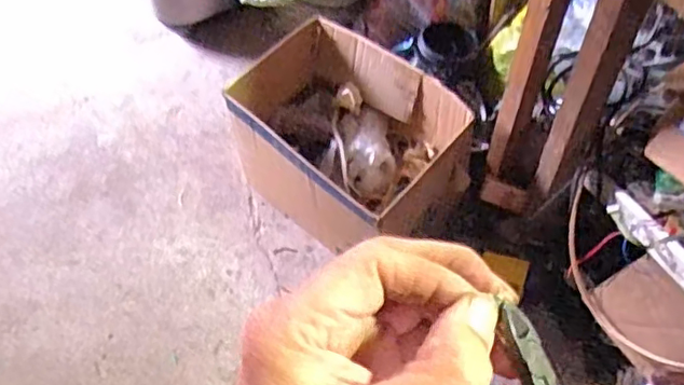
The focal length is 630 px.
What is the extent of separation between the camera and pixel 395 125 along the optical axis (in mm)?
1165

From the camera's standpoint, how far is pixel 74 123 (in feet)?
4.413

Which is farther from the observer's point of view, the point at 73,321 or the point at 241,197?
the point at 241,197

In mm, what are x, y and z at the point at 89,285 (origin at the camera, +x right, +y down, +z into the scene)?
(-447, 164, 1119)

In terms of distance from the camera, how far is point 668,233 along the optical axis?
2.675ft

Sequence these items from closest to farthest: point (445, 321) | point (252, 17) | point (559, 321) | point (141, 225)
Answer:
point (445, 321) < point (559, 321) < point (141, 225) < point (252, 17)

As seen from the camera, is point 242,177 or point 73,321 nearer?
point 73,321

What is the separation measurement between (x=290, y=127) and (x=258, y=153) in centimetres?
11.7

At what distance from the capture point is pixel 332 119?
44.29 inches

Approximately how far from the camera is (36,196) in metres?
1.246

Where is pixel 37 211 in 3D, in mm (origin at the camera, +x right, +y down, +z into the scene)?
(-584, 37, 1214)

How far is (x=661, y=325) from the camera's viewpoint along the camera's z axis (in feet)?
2.769

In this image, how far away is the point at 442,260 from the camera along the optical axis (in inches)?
9.08

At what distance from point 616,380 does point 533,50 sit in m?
0.526

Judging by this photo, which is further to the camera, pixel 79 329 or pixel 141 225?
pixel 141 225

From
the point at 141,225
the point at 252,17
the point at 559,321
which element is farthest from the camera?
the point at 252,17

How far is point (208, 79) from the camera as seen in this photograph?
1399 millimetres

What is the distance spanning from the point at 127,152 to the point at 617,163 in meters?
0.923

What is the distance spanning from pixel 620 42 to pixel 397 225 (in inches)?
15.28

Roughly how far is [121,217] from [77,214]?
0.087 meters

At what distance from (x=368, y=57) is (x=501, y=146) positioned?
0.904 feet

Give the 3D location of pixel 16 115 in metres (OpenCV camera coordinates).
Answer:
(-0.705, -0.166, 1.373)

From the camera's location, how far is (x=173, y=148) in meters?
1.301
